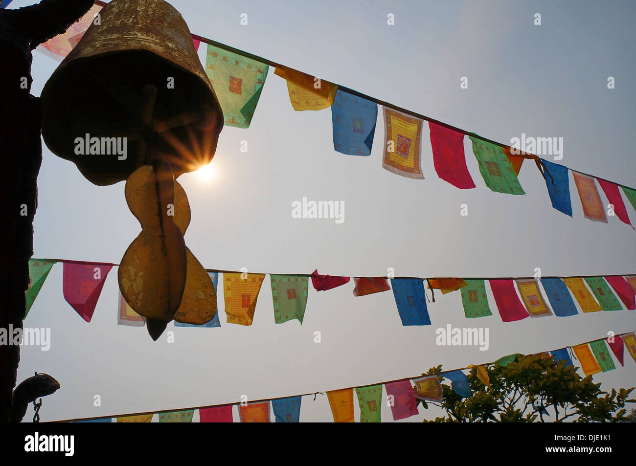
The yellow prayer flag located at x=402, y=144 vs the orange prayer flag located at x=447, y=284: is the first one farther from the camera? no
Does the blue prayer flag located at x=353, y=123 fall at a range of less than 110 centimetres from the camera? no
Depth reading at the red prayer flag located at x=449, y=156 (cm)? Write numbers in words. two hundred twenty-seven centimetres
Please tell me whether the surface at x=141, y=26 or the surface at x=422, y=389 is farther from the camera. the surface at x=422, y=389
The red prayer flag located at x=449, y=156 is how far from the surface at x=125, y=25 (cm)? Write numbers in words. one hundred sixty-nine centimetres
